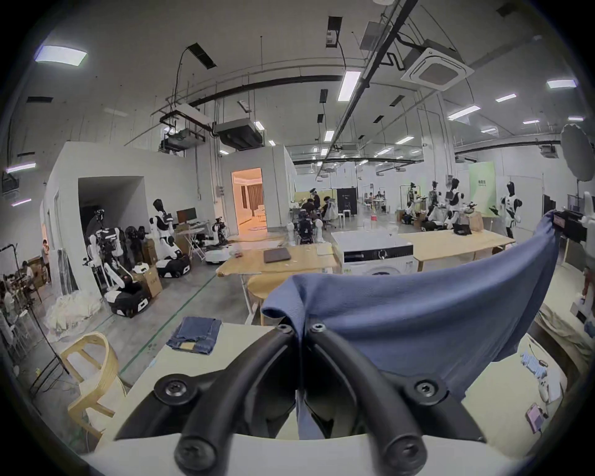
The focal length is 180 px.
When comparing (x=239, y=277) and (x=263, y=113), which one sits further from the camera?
(x=263, y=113)

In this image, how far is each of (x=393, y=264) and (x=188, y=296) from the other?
2.69m

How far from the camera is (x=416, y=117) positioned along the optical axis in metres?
4.89

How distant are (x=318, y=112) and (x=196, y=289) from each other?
8.36 metres

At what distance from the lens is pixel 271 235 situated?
545.0 centimetres

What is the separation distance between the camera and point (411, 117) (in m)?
5.08

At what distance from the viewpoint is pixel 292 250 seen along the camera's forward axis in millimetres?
1669

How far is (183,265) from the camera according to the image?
2.96 m

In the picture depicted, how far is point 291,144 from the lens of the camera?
7977 mm

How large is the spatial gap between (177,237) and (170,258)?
3.002 feet

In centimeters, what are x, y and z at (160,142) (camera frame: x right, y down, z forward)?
(-423.3, -297.1, 382.9)

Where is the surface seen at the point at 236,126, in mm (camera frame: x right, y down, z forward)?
(-1674, -3090, 4044)

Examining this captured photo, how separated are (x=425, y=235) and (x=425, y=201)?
5.03m

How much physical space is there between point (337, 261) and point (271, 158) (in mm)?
5383

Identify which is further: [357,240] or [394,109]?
[394,109]

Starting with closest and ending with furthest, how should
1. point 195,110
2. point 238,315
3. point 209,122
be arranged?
point 238,315, point 195,110, point 209,122

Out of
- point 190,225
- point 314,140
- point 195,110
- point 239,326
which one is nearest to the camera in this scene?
point 239,326

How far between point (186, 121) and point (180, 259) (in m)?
4.13

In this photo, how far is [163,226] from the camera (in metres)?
2.73

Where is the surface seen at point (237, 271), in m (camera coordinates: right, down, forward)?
(-0.471, 0.259, 1.314)

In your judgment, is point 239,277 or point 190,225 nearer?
point 239,277

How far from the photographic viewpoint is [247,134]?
445.2 cm

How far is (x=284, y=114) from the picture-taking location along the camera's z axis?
664.0 centimetres
